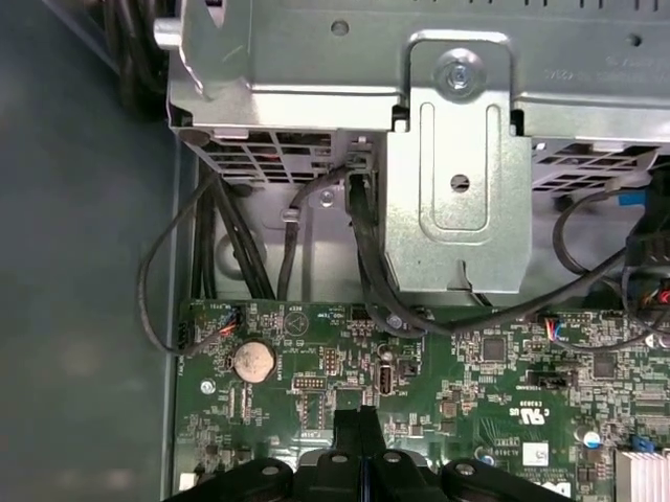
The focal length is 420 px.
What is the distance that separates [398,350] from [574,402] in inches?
3.75

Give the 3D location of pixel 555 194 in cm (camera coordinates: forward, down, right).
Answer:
(22.8, -3.4, 12.3)

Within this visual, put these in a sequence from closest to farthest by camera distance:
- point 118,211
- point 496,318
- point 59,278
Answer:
point 59,278 < point 118,211 < point 496,318

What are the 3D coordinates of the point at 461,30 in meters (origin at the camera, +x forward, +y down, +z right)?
(0.138, -0.075, 0.043)

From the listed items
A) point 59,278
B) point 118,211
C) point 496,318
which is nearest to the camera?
point 59,278

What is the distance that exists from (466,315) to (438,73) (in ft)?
0.408

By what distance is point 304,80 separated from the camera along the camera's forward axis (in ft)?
0.450

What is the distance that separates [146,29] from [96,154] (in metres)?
0.044

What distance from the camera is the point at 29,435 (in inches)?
4.35

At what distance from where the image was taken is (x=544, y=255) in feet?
0.756

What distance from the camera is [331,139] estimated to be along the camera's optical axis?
5.88 inches

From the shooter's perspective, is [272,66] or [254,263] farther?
[254,263]

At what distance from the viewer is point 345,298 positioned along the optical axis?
22.8 centimetres

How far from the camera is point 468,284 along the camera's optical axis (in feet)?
0.440

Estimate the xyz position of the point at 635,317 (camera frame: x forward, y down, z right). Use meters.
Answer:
(0.204, 0.031, 0.150)

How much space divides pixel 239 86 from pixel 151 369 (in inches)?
5.13

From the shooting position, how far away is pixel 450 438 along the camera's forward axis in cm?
21.1

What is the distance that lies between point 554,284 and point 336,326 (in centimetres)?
12.4

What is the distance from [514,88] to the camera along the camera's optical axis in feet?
0.454

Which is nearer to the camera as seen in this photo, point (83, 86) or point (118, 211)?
point (83, 86)

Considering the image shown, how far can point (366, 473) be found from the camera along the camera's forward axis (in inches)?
4.26

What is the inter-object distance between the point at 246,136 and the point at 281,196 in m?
0.090

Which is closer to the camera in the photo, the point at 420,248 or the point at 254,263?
the point at 420,248
